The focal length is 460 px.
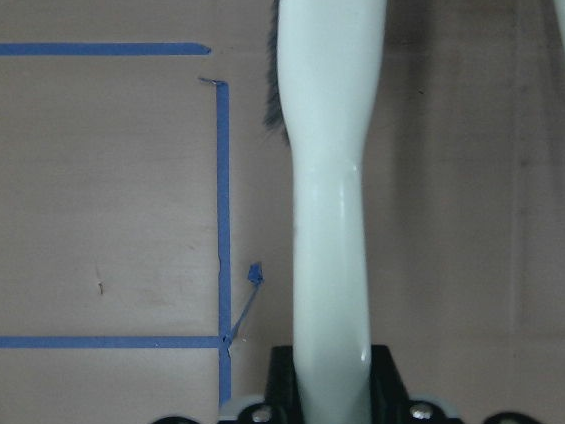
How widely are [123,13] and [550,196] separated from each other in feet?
1.24

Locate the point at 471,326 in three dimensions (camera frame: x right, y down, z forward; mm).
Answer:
(156, 95, 378)

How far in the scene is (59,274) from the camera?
389mm

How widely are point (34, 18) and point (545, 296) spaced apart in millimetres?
476

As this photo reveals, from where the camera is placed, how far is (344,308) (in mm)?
141

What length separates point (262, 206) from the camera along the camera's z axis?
15.00 inches

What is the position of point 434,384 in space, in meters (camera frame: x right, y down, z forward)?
(0.126, 0.143, 0.382)

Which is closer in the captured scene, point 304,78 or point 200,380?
point 304,78

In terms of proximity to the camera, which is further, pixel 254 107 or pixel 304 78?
pixel 254 107

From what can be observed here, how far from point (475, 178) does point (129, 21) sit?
30.9 cm

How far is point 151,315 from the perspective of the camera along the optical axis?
1.273ft

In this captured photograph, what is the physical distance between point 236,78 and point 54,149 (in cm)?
15.9

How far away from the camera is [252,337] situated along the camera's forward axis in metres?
0.39

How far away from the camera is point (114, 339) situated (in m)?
0.39

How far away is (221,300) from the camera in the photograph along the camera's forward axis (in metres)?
0.39

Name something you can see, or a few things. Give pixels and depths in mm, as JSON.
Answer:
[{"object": "white brush", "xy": [331, 165], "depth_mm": 147}]

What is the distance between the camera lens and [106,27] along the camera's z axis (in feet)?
1.25
